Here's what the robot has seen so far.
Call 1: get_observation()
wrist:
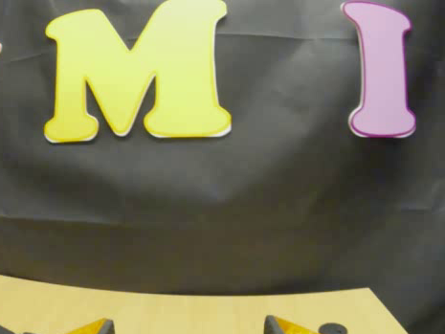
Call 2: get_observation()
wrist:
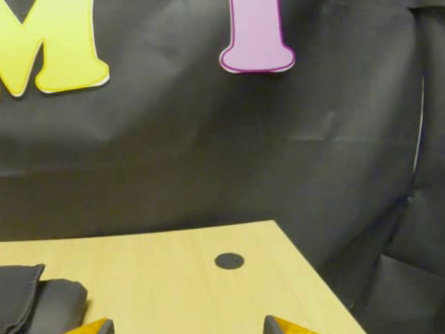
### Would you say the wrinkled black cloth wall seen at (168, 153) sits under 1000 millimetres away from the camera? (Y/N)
Y.

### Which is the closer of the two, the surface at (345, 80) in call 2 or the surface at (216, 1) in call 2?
The surface at (216, 1) in call 2.

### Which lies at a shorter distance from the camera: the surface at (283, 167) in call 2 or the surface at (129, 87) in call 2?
The surface at (129, 87) in call 2.

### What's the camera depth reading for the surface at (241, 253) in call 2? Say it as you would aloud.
Five hundred eighty-four millimetres.

